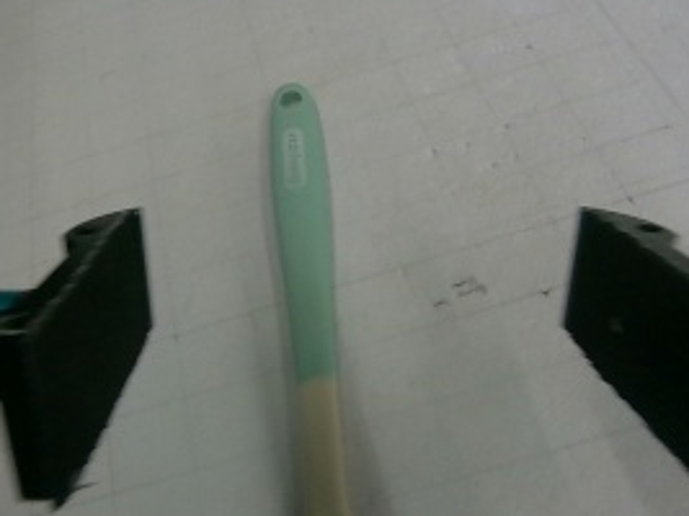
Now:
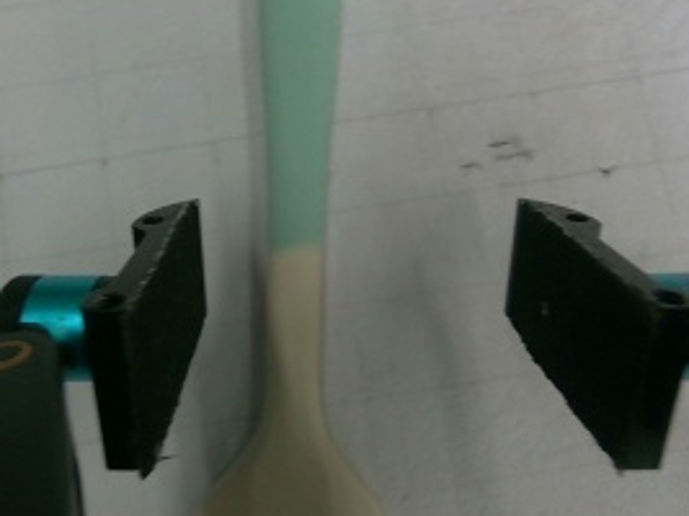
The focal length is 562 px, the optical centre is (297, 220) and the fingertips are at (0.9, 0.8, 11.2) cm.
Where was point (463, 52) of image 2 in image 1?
[422, 225]
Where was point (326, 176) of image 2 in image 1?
[334, 326]
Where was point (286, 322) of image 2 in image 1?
[313, 437]
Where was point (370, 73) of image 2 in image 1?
[358, 248]
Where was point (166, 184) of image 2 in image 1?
[219, 346]
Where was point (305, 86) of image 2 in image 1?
[313, 264]
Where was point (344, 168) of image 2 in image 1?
[347, 319]
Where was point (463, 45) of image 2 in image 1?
[421, 220]
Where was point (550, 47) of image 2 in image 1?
[485, 211]
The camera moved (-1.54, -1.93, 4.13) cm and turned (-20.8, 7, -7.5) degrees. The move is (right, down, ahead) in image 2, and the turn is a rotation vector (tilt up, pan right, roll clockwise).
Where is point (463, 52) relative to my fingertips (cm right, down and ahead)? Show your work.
Match in image 1: (422, 225)
Lens distortion: small
Without the rotation = (422, 225) rotated by (20.8, -7, 7.5) degrees = (368, 28)
Shift in x = 368 - 463 = -95 px
Pixels from centre = 368 - 297 = 71 px
Depth = (focal length · move right - pixels from centre · move ahead) / shift = (562 · (-1.54) - 71 · 4.13) / (-95) = (-865.48 - 293.23) / (-95) = -1158.71 / (-95) = 12.2 cm
Right of the camera = (x - centre x) · depth / focal length = (463 - 297) · 12.2 / 562 = 3.6 cm
Down from the camera = (y - centre y) · depth / focal length = (52 - 220) · 12.2 / 562 = -3.6 cm
Offset = (right, down, depth) - fingertips = (3.6, -3.6, 12.2) - (0.9, 0.8, 11.2) = (2.7, -4.4, 1.0) cm
Between the fingers? no
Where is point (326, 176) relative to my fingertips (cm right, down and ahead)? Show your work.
Match in image 1: (334, 326)
Lens distortion: small
Without the rotation = (334, 326) rotated by (20.8, -7, 7.5) degrees = (264, 119)
Shift in x = 264 - 326 = -62 px
Pixels from centre = 264 - 297 = -33 px
Depth = (focal length · move right - pixels from centre · move ahead) / shift = (562 · (-1.54) - (-33) · 4.13) / (-62) = (-865.48 - (-136.29)) / (-62) = -729.19 / (-62) = 11.8 cm
Right of the camera = (x - centre x) · depth / focal length = (326 - 297) · 11.8 / 562 = 0.6 cm
Down from the camera = (y - centre y) · depth / focal length = (176 - 220) · 11.8 / 562 = -0.9 cm
Offset = (right, down, depth) - fingertips = (0.6, -0.9, 11.8) - (0.9, 0.8, 11.2) = (-0.3, -1.7, 0.6) cm
Between the fingers? maybe
